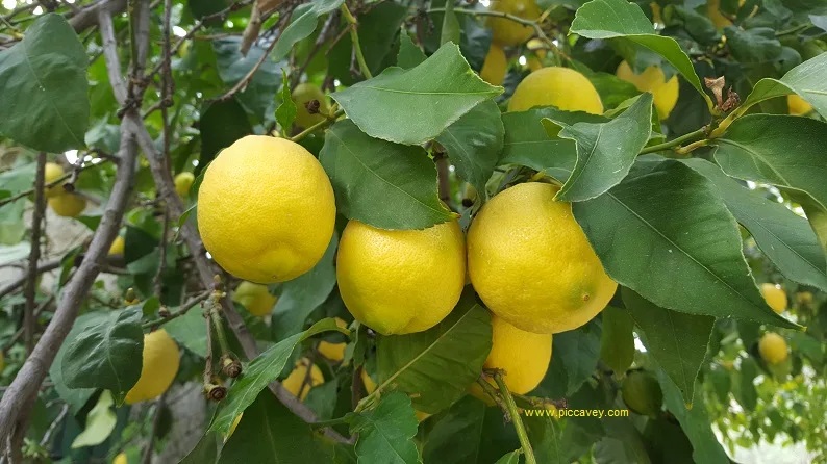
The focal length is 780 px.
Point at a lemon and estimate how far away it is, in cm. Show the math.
Pixel: (535, 261)
Endpoints: (491, 200), (581, 325)
Apparent size = sqrt((581 - 491)**2 + (325 - 200)**2) = 154 px
Physical size ~ 7.1 cm
Distance from the camera = focal length * physical size / apparent size = 780 * 7.1 / 154 = 36.0 cm
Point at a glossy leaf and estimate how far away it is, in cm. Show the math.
Pixel: (416, 99)
Endpoints: (349, 116), (501, 88)
Apparent size = sqrt((501 - 349)**2 + (116 - 88)**2) = 155 px
Physical size ~ 6.8 cm
Distance from the camera = focal length * physical size / apparent size = 780 * 6.8 / 155 = 34.2 cm
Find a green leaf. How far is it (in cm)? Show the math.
Pixel: (674, 243)
Endpoints: (607, 191), (793, 327)
Apparent size = sqrt((793 - 607)**2 + (327 - 191)**2) = 230 px
Physical size ~ 9.5 cm
Distance from the camera = focal length * physical size / apparent size = 780 * 9.5 / 230 = 32.2 cm
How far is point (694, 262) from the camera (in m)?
0.316
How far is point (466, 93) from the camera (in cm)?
32.4
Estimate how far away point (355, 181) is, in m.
0.375
